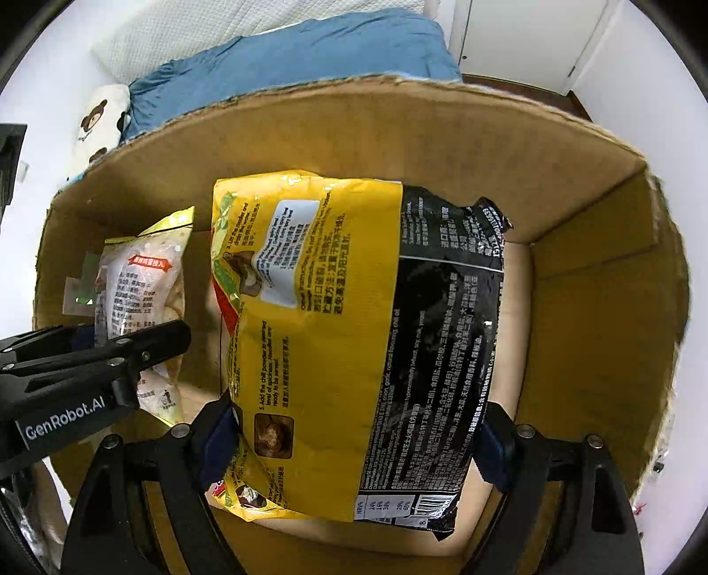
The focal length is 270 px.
the surface at (399,406) camera depth:
71 mm
camera range to the surface at (412,240):
71 mm
lens-to-surface at (272,442) distance:
74 mm
depth at the surface at (370,425):
72 mm
the surface at (380,433) z distance from camera:
72 mm
camera-to-surface at (446,285) distance:
68 mm
